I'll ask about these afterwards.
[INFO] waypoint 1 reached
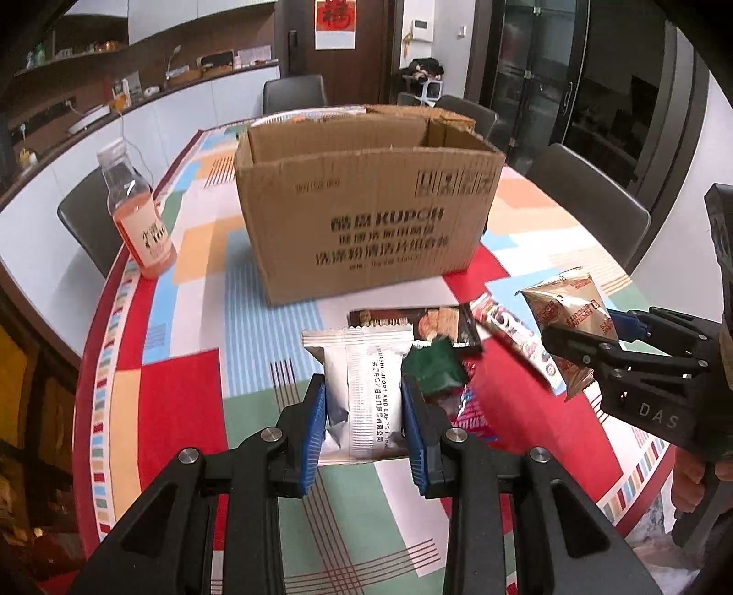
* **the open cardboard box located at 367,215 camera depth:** 9 inches.
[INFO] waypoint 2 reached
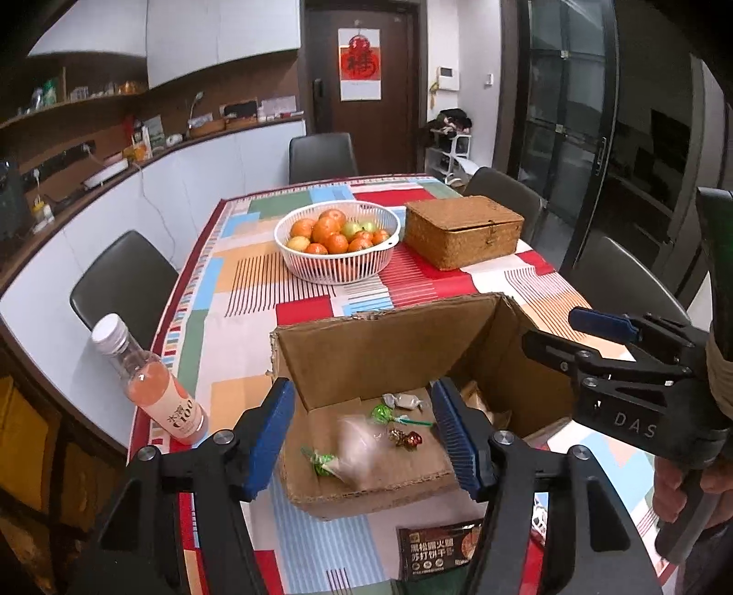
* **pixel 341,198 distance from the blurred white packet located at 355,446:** 31 inches.
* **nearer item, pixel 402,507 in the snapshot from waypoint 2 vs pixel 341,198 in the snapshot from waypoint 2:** Pixel 402,507 in the snapshot from waypoint 2.
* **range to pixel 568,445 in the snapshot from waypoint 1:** 7 inches.
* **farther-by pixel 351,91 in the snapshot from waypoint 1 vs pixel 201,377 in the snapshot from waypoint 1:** 66 inches.
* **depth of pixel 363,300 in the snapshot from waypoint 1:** 11 inches.
